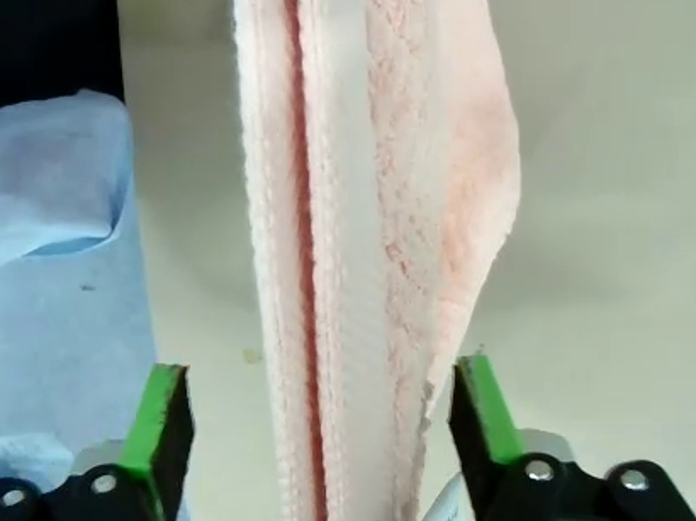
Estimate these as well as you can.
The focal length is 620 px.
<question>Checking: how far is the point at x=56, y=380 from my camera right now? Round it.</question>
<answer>I'd say 1.77 m.</answer>
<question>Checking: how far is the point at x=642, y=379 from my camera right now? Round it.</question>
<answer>I'd say 0.53 m.</answer>
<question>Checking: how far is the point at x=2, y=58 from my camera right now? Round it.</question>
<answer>I'd say 0.39 m.</answer>
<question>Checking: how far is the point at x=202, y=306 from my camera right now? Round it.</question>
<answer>I'd say 0.57 m.</answer>
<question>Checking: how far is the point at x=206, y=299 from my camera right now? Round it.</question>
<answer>I'd say 0.56 m.</answer>
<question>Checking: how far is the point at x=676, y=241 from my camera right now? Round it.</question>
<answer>I'd say 0.48 m.</answer>
